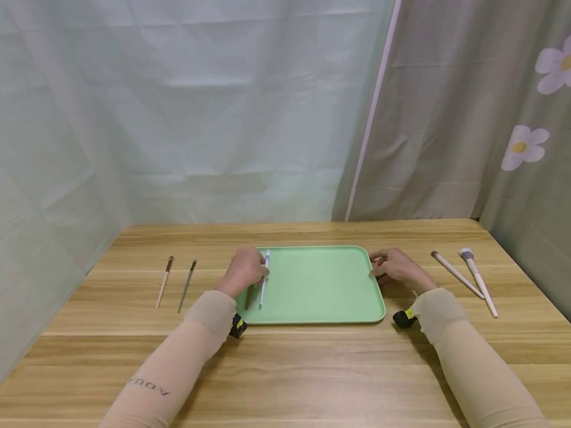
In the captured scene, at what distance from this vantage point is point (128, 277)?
647 mm

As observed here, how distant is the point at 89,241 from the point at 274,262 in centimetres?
45.3

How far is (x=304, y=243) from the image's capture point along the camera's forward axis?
70.5 cm

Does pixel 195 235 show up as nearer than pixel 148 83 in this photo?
No

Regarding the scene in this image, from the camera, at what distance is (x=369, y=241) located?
0.712 meters

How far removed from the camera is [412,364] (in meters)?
0.474

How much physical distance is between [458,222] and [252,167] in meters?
0.590

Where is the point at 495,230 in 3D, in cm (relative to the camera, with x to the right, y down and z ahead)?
(54.4, 4.7, 72.5)

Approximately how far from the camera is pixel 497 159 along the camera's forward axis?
0.692m

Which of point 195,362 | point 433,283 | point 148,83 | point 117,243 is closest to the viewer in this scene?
point 195,362

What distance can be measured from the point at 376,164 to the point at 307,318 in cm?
41.9

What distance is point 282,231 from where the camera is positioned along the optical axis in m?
0.777

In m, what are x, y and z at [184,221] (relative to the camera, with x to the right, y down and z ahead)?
(-0.289, 0.023, 0.805)

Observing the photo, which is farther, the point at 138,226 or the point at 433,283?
the point at 138,226

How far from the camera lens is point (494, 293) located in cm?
57.4

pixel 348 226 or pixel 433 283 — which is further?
pixel 348 226

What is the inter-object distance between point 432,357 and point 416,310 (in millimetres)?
91

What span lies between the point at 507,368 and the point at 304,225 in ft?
1.719

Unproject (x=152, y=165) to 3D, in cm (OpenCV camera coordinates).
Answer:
(-32.7, -13.2, 68.7)

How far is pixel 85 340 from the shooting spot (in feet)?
1.695

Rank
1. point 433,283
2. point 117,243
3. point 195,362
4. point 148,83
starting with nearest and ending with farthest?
1. point 195,362
2. point 433,283
3. point 148,83
4. point 117,243

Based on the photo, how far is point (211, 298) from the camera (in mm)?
439

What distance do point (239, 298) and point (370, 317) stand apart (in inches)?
10.50
